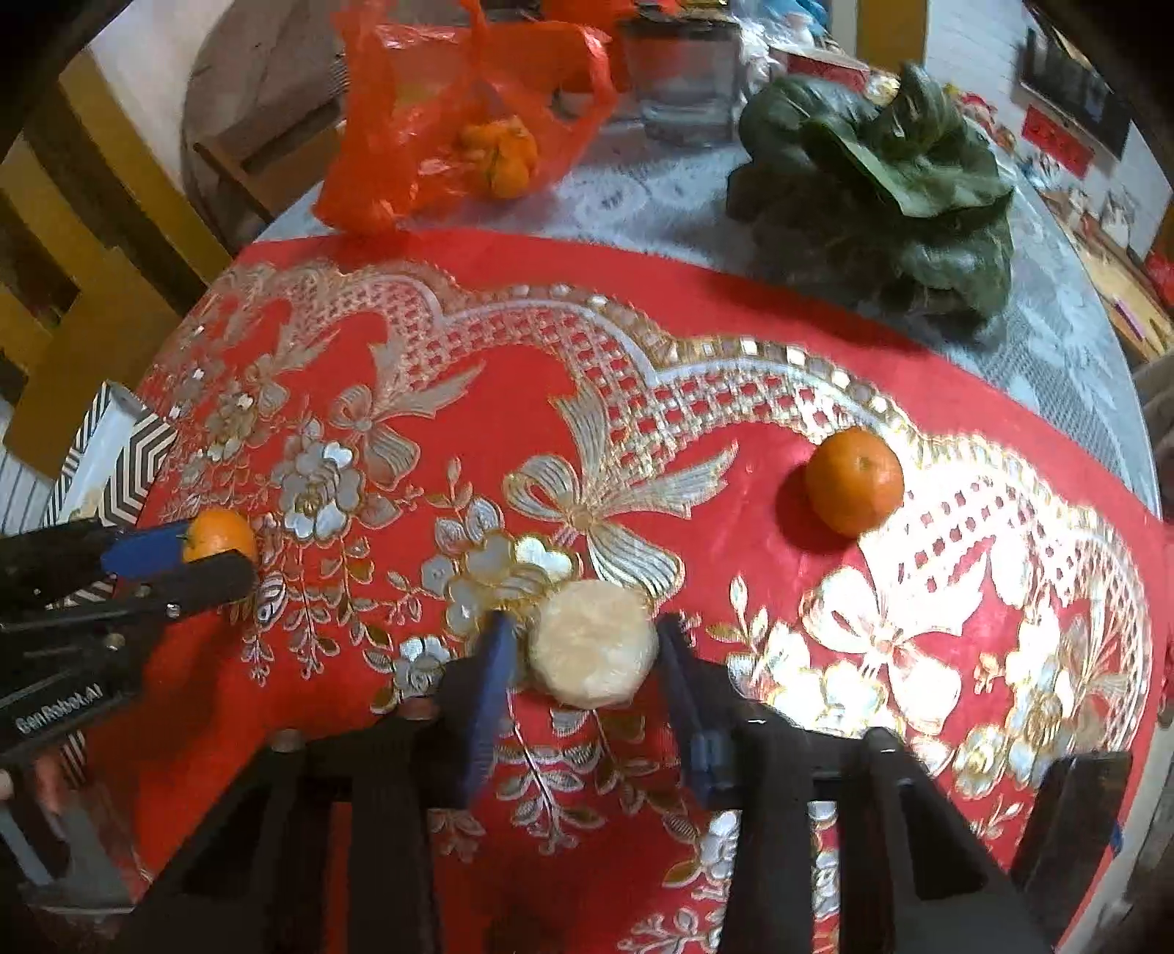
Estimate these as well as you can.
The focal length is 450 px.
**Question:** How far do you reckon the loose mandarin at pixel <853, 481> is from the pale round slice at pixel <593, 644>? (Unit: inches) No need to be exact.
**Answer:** 3 inches

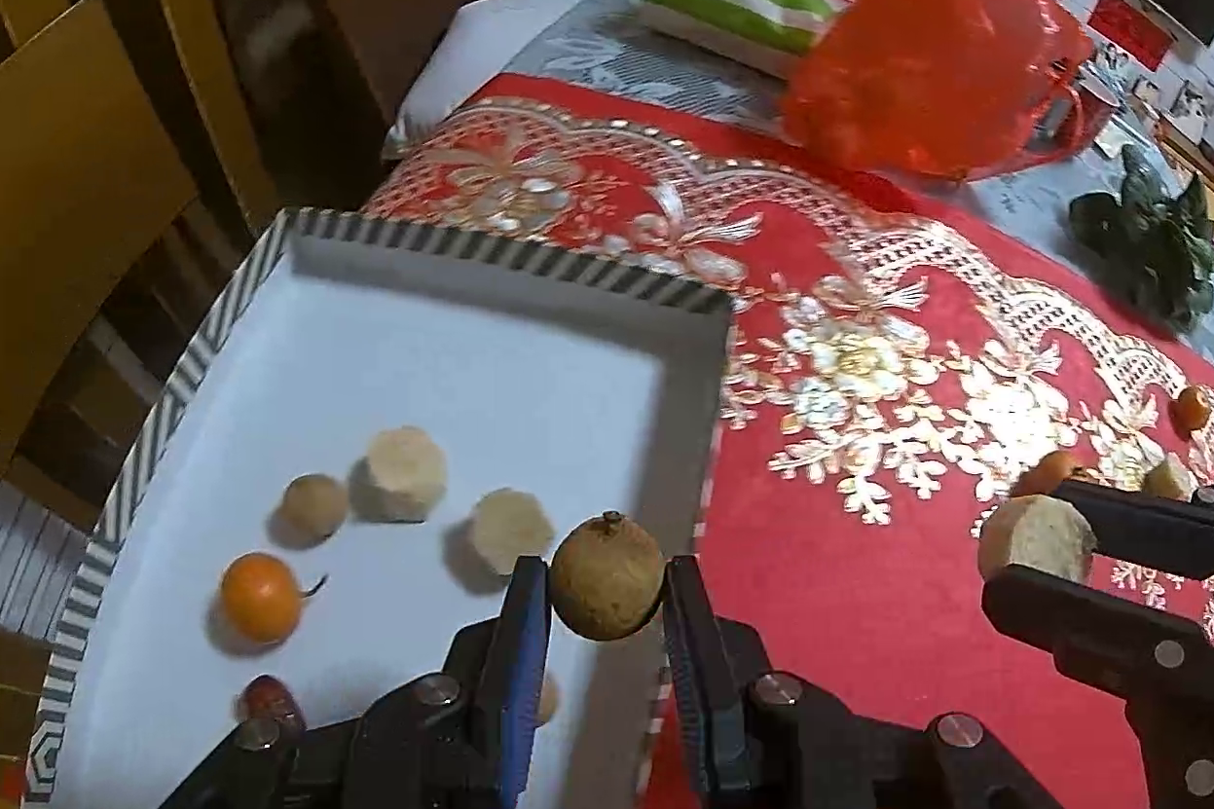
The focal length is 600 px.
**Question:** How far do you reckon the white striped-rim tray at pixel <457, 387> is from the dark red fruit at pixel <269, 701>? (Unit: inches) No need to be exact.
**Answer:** 6 inches

